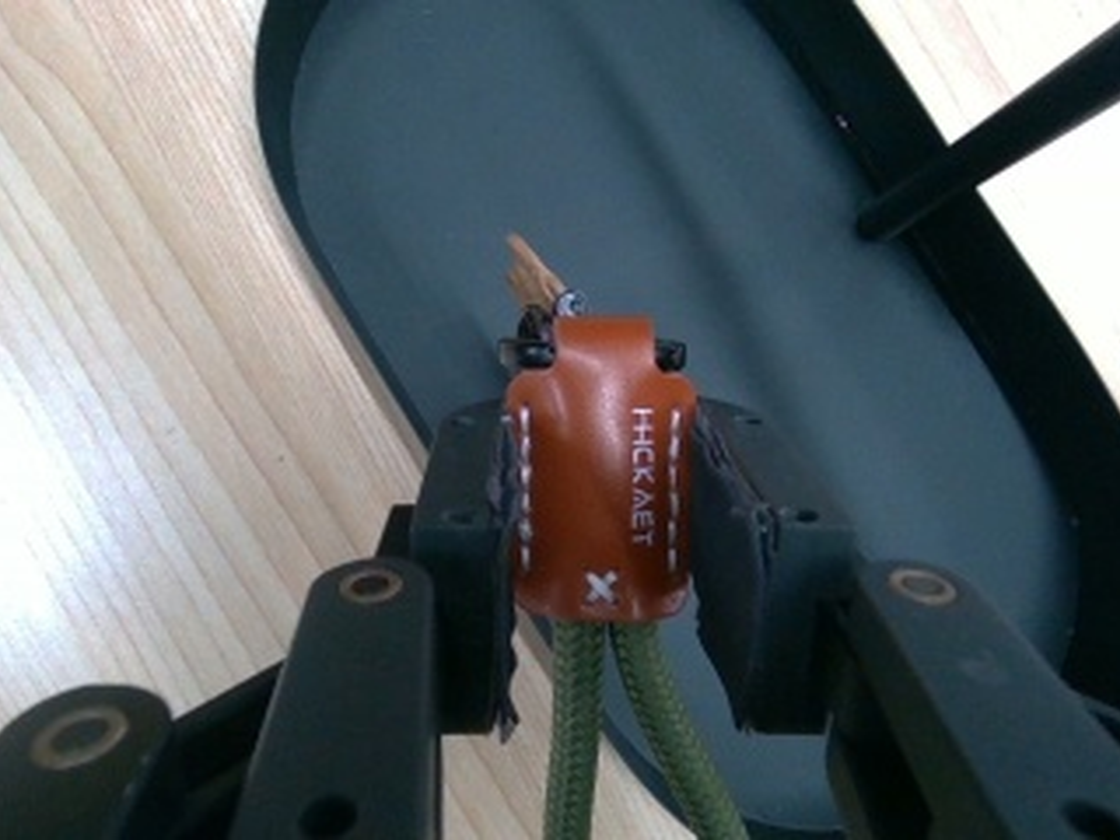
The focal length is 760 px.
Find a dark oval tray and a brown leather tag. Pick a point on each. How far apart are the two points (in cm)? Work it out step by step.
Dark oval tray: pixel (614, 131), depth ≈ 22.2 cm
Brown leather tag: pixel (600, 411), depth ≈ 9.3 cm
Offset in the image plane ≈ 8.5 cm
Depth offset = 22.2 − 9.3 = 12.9 cm
Straight-line distance = √(offset in the image plane² + depth offset²) = √(8.5² + 12.9²) = 15.4 cm
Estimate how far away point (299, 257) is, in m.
0.21
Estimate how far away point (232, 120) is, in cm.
21.6
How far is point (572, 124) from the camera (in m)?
0.22
